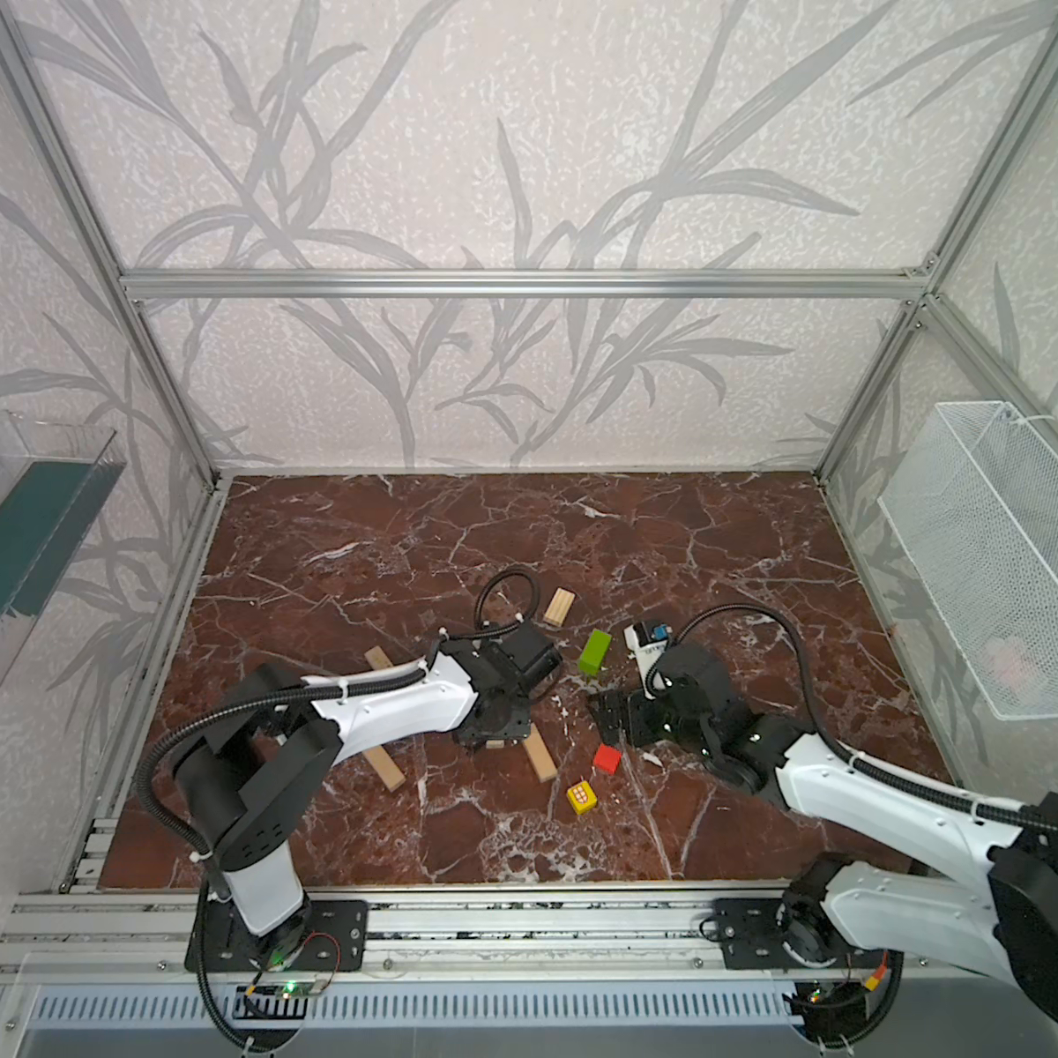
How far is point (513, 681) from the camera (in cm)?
69.8
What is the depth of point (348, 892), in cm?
79.6
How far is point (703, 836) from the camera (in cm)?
83.0
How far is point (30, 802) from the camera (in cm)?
80.7
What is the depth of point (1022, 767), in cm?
83.1
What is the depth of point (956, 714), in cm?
95.2
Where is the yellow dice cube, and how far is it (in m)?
(582, 797), 0.839 m
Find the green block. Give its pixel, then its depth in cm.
(594, 650), 97.7 cm
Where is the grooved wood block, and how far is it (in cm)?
(562, 599), 104.2 cm
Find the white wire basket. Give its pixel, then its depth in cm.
(1016, 610), 80.8 cm
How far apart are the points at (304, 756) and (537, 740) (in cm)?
50.1
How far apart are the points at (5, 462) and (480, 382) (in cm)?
69.0
